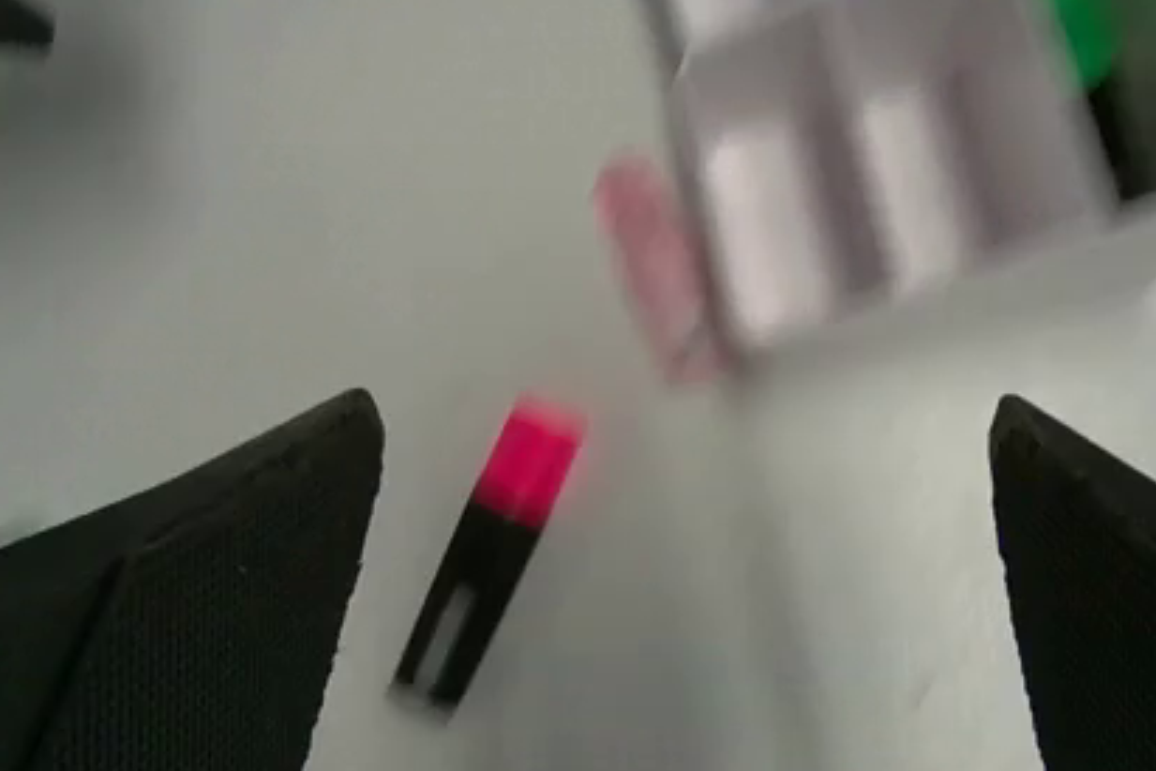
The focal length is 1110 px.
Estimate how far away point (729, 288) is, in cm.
39.0
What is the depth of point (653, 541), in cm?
38.1
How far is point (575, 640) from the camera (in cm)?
37.5
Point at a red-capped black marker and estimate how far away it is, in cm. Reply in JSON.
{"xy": [507, 516], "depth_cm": 37.3}
